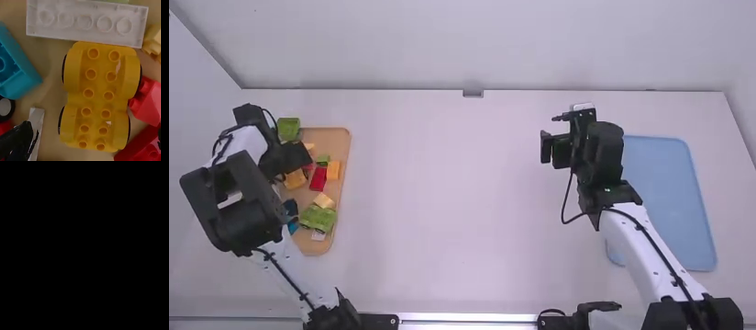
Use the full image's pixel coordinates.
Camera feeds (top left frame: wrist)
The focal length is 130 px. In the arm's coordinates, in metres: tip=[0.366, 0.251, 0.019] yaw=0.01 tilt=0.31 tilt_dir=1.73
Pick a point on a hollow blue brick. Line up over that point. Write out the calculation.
Hollow blue brick: pixel (17, 72)
Going straight down, the gripper lands at: (95, 117)
Gap right in the image ≈ -0.065 m
Gap up in the image ≈ 0.041 m
Image right, in the arm's axes = (cos(yaw), sin(yaw)) = (cos(0.01), sin(0.01)) = (1.000, 0.010)
Image up, in the arm's axes = (-sin(yaw), cos(yaw)) = (-0.010, 1.000)
Move = gap right · image right + gap up · image up = -0.065 · (1.000, 0.010) + 0.041 · (-0.010, 1.000) = (-0.065, 0.040) m
New position = tip + move = (0.366, 0.251) + (-0.065, 0.040) = (0.301, 0.291) m
Distance to move = √((-0.065)² + 0.040²) = 0.076 m
Lined up to begin with (within 0.02 m)? 0.076 ≥ 0.02, so no
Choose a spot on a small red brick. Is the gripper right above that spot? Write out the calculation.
Small red brick: pixel (156, 104)
Going straight down, the gripper lands at: (95, 117)
Gap right in the image ≈ 0.049 m
Gap up in the image ≈ 0.015 m
Image right, in the arm's axes = (cos(yaw), sin(yaw)) = (cos(0.01), sin(0.01)) = (1.000, 0.010)
Image up, in the arm's axes = (-sin(yaw), cos(yaw)) = (-0.010, 1.000)
Move = gap right · image right + gap up · image up = 0.049 · (1.000, 0.010) + 0.015 · (-0.010, 1.000) = (0.049, 0.015) m
New position = tip + move = (0.366, 0.251) + (0.049, 0.015) = (0.415, 0.266) m
Distance to move = √(0.049² + 0.015²) = 0.051 m
Lined up (within 0.02 m)? 0.051 ≥ 0.02, so no
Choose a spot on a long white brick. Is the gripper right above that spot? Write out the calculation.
Long white brick: pixel (84, 10)
Going straight down, the gripper lands at: (95, 117)
Gap right in the image ≈ -0.008 m
Gap up in the image ≈ 0.090 m
Image right, in the arm's axes = (cos(yaw), sin(yaw)) = (cos(0.01), sin(0.01)) = (1.000, 0.010)
Image up, in the arm's axes = (-sin(yaw), cos(yaw)) = (-0.010, 1.000)
Move = gap right · image right + gap up · image up = -0.008 · (1.000, 0.010) + 0.090 · (-0.010, 1.000) = (-0.009, 0.090) m
New position = tip + move = (0.366, 0.251) + (-0.009, 0.090) = (0.357, 0.341) m
Distance to move = √((-0.009)² + 0.090²) = 0.090 m
Lined up (within 0.02 m)? 0.090 ≥ 0.02, so no
